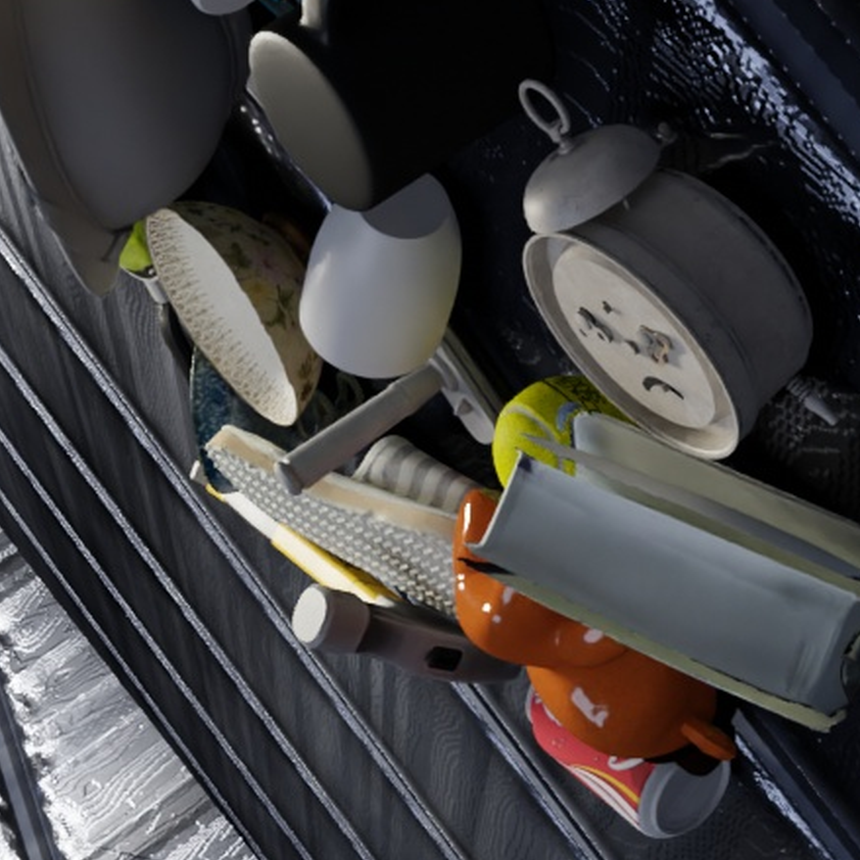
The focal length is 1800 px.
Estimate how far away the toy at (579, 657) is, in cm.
85.1
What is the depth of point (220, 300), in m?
0.991
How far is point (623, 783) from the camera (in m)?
0.917
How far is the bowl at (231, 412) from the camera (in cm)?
113.2
